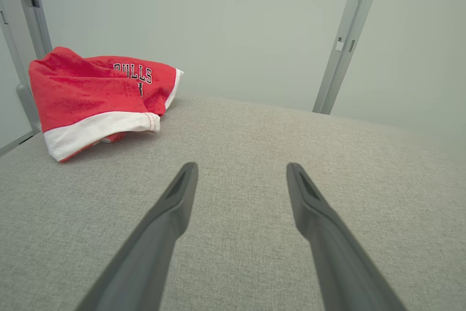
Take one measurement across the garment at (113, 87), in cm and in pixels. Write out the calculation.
True size ≈ 22.2 cm
Edge pixels: (38, 110), (177, 69)
Size in pixels = √((177 − 38)² + (110 − 69)²) = 145 px
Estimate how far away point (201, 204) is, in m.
0.233
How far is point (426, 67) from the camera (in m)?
0.694
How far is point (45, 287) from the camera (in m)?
0.161
